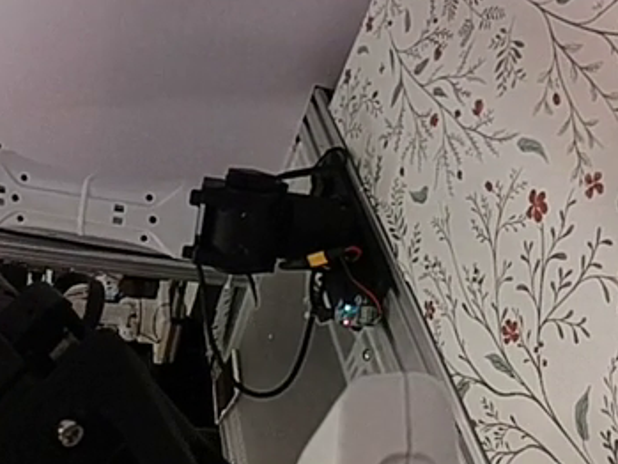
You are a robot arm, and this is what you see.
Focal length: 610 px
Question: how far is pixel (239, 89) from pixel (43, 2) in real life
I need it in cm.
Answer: 25.3

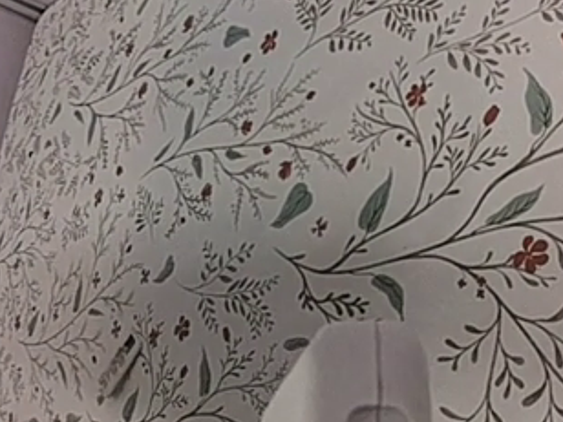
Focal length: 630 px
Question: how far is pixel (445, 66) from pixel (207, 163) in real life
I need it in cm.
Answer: 19.3

